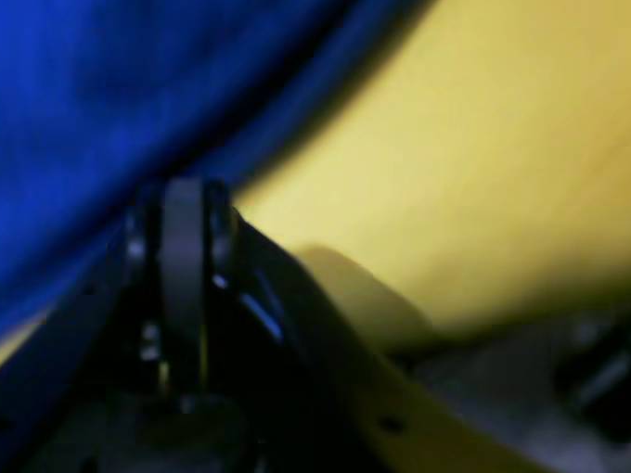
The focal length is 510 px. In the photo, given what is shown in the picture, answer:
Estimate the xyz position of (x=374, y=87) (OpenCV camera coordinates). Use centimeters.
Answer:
(1.5, -4.1, 14.5)

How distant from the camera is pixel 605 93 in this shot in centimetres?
12.7

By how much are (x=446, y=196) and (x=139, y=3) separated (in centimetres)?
13.2

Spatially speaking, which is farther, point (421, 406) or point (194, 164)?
point (194, 164)

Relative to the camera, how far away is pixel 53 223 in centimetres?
19.4

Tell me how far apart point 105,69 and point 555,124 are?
15.3 centimetres

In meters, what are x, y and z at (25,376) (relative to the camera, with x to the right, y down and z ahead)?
(-0.037, 0.018, 0.059)

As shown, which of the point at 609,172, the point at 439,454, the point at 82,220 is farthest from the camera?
the point at 82,220

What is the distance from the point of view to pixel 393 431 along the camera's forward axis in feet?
0.193

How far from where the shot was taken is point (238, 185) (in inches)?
6.37

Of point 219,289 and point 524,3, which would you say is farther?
point 524,3

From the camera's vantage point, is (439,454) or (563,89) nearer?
(439,454)

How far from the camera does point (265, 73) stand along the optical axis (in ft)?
0.522

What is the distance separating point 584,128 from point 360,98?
0.053 m

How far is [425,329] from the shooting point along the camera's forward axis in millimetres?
145

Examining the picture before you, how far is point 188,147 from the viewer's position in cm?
17.1

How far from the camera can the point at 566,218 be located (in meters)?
0.129

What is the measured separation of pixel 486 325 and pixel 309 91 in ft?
0.267

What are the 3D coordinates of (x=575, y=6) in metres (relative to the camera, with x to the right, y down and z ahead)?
(0.058, -0.053, 0.129)

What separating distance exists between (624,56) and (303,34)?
0.080 meters

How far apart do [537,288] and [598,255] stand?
1.5 cm

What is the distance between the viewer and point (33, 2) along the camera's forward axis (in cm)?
20.4

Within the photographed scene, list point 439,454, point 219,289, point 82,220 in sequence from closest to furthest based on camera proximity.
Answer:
point 439,454
point 219,289
point 82,220
